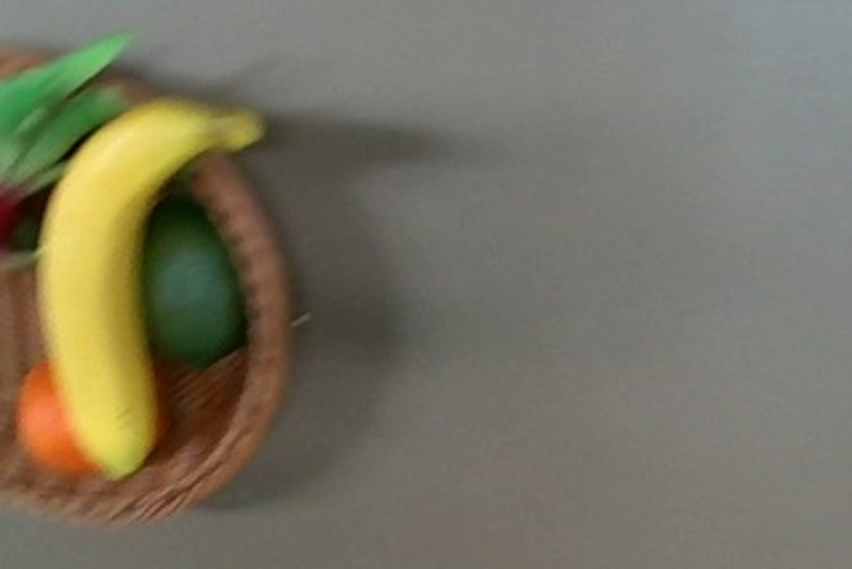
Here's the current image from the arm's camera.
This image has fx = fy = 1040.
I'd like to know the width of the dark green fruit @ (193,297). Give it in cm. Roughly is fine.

About 5 cm.

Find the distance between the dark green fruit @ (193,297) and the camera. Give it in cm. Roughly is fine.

About 51 cm.

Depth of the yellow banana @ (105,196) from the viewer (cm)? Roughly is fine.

About 47 cm.

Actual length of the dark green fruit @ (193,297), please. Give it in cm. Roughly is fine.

About 9 cm.

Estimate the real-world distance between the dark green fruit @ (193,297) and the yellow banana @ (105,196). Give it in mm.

About 68 mm.

